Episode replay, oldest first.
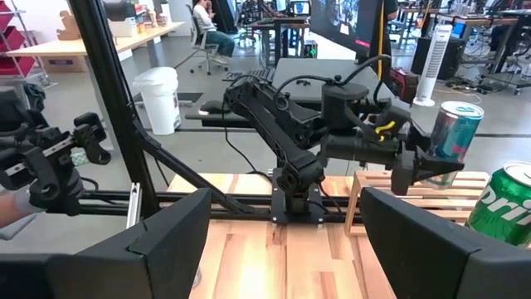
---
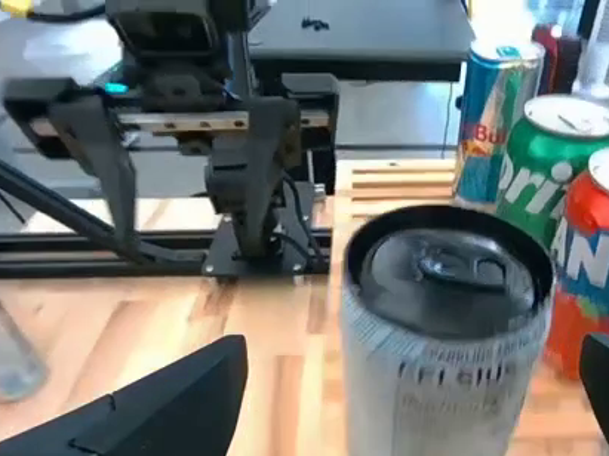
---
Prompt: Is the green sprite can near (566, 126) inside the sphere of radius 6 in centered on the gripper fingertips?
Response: no

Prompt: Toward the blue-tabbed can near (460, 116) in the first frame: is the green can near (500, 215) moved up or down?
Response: up

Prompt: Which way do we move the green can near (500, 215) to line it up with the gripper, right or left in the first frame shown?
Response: left

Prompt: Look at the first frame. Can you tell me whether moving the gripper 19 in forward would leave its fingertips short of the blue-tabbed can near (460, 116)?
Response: no

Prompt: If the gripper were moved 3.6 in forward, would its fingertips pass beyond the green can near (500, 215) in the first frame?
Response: no

